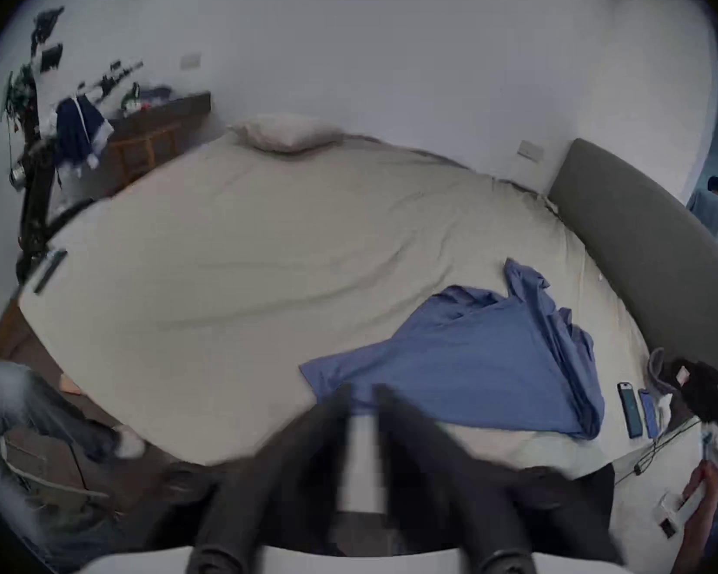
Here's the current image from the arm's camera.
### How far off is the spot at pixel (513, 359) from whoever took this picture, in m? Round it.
Approximately 0.38 metres

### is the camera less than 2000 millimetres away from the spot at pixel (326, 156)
Yes

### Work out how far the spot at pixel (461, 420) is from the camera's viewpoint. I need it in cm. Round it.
Approximately 29 centimetres

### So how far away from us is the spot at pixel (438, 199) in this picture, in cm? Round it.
Approximately 79 centimetres

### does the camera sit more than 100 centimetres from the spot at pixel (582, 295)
No

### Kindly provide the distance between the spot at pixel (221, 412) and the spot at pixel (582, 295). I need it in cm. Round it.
Approximately 95 centimetres

